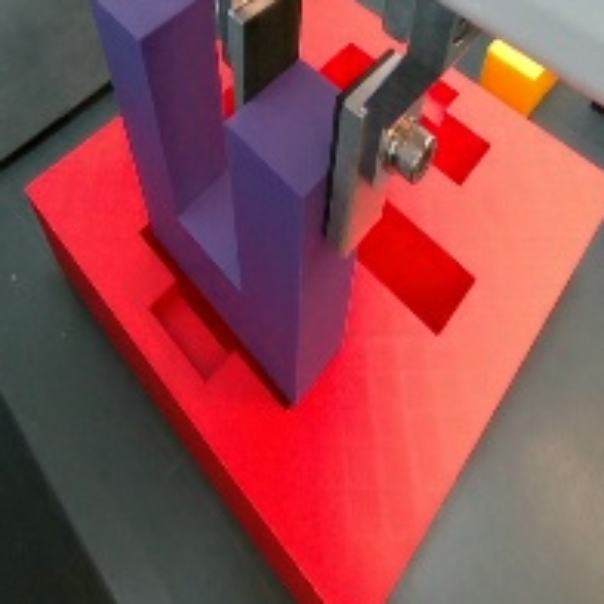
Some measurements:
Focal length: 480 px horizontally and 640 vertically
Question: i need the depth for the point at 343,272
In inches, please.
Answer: I'd say 6.7in.

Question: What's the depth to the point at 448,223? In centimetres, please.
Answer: The point at 448,223 sits about 25.0cm away.

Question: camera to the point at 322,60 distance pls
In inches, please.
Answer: 11.9in.

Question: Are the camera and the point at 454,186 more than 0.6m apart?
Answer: no

